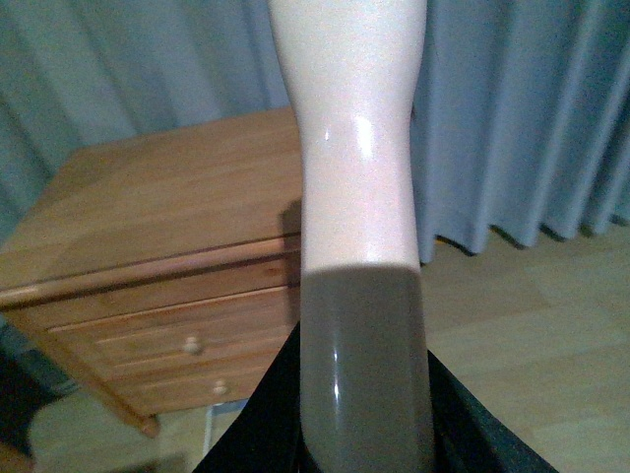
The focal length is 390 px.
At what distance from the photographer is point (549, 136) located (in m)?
0.741

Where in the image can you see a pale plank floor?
(533, 326)

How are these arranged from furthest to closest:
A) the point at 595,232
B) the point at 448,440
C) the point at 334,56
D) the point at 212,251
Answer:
the point at 595,232 > the point at 212,251 > the point at 334,56 > the point at 448,440

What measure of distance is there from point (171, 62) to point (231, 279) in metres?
0.435

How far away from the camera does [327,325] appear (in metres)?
0.071

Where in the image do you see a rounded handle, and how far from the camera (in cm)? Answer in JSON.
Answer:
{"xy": [193, 346], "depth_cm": 55.4}

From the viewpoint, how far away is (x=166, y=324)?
52.2cm

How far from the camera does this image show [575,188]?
0.818m

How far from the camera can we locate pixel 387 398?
0.217ft

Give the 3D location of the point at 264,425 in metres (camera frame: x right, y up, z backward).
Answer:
(-0.008, -0.030, -0.064)

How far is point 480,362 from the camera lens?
78.4cm

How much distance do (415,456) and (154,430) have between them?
2.553 ft

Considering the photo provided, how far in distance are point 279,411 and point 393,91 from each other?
0.069 metres

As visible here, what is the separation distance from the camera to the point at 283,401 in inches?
2.75

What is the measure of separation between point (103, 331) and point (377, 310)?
1.785ft

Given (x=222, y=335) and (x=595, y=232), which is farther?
(x=595, y=232)

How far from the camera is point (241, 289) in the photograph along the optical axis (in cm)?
49.9

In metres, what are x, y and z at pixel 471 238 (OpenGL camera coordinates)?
(0.362, 0.005, -0.904)

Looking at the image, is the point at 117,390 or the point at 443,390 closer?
the point at 443,390
